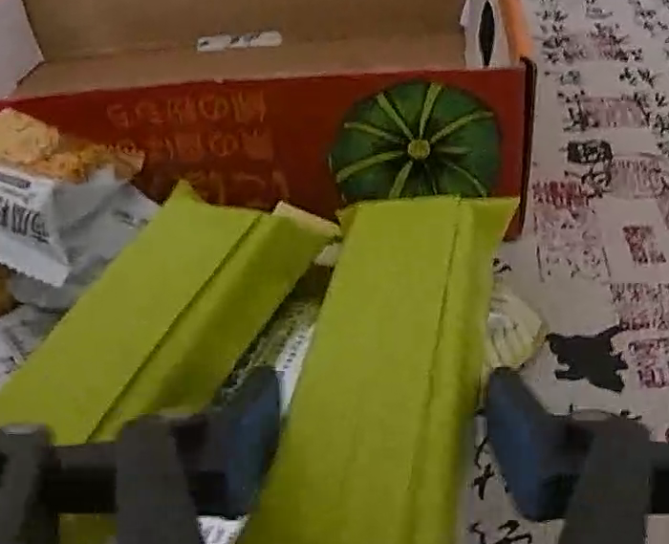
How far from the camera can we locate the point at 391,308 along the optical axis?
149 millimetres

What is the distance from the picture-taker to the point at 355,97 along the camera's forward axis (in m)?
0.224

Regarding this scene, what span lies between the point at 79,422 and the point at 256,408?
52mm

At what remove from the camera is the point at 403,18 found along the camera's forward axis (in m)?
0.424

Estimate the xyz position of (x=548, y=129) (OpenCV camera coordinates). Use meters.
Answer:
(0.100, -0.066, 0.319)

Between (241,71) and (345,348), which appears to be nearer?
(345,348)

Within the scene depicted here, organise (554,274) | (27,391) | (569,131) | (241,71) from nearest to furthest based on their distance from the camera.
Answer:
(27,391), (554,274), (569,131), (241,71)

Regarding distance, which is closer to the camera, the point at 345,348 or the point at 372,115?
the point at 345,348

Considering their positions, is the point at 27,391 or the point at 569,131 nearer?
the point at 27,391

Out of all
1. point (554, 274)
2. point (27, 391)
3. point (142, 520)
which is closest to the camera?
point (142, 520)

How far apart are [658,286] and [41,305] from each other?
0.662ft

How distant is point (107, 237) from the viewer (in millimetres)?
220

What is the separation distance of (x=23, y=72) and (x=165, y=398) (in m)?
0.381

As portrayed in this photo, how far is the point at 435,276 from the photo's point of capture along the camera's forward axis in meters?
0.155

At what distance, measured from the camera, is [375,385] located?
13.2 centimetres

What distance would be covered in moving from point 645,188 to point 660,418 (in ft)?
0.398

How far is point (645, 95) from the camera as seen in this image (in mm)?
338

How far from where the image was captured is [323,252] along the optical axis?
8.17 inches

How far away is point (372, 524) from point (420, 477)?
0.012 meters

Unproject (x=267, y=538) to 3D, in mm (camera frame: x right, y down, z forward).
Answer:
(-11, 44, 111)

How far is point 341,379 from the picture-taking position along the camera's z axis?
0.135m

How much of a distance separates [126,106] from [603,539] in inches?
8.40

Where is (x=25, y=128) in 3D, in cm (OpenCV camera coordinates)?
(-10.3, -4.6, 21.8)
